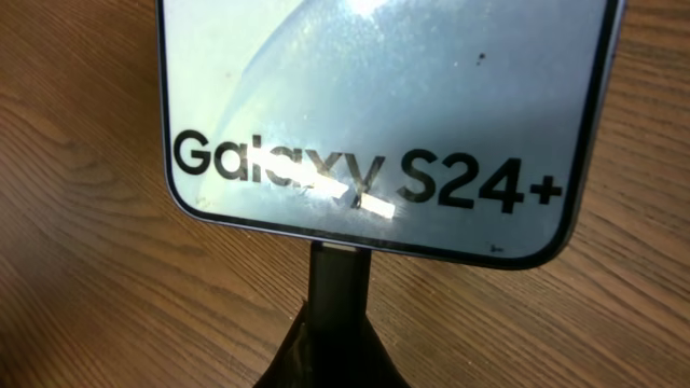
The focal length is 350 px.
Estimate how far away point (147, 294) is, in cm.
26.4
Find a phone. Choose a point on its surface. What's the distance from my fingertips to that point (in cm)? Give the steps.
Where the fingertips would meet: pixel (341, 320), depth ≈ 9.5 cm
Phone: pixel (380, 122), depth ≈ 5.8 cm
Forward = object depth - fingertip depth = 5.8 - 9.5 = -3.7 cm
Right of the fingertips ≈ 0.6 cm
Down from the fingertips ≈ -4.6 cm
Total distance = sqrt(forward^2 + right^2 + down^2) = sqrt((-3.7)^2 + 0.6^2 + (-4.6)^2) = 5.9 cm
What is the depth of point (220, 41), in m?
0.062
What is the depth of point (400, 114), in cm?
5.7
